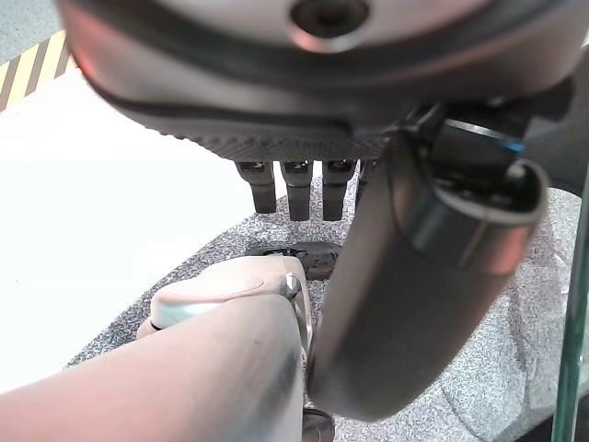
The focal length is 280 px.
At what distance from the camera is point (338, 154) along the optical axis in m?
0.079

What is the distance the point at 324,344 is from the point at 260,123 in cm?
7.4

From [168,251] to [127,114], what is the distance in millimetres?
464

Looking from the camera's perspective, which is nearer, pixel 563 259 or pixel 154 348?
pixel 154 348

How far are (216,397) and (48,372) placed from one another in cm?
54.4

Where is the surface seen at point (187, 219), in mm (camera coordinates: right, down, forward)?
(-212, -23, 483)

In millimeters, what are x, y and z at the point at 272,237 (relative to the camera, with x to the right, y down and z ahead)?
(-65, 8, 498)

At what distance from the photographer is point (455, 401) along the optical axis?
1.708 feet

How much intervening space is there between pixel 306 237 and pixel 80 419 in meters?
0.441

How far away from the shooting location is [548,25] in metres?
0.042

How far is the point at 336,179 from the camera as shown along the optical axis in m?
0.153

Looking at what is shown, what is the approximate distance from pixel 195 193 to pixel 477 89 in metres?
0.492

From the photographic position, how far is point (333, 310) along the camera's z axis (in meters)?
0.087

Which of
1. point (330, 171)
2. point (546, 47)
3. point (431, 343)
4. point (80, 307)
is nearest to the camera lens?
point (546, 47)

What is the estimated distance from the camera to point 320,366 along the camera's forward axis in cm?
10.1

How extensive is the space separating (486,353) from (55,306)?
0.763m

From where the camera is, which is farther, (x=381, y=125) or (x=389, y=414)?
(x=389, y=414)

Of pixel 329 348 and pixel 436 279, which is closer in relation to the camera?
pixel 436 279

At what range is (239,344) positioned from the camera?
123 mm

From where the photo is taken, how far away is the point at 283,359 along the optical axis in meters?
0.136

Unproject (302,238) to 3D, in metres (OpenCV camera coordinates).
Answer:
(-0.012, 0.011, 0.501)

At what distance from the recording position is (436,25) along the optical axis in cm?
4.3

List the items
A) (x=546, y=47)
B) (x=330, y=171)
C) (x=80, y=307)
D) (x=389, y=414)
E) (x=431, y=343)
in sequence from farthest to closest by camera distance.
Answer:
1. (x=80, y=307)
2. (x=330, y=171)
3. (x=389, y=414)
4. (x=431, y=343)
5. (x=546, y=47)
